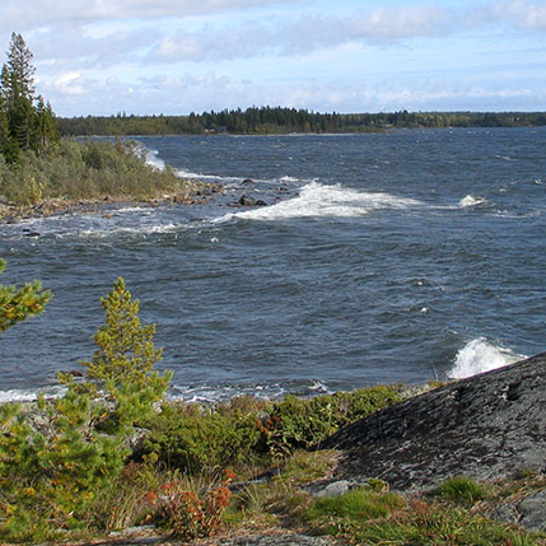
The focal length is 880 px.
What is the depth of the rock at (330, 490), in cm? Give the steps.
Edge pixels: (313, 495), (350, 484)
Real size ≈ 31.0 cm
Apparent size = √((350 - 313)² + (495 - 484)²) = 39 px
Distance = focal length · real size / apparent size = 880 · 31.0 / 39 = 699.5 cm
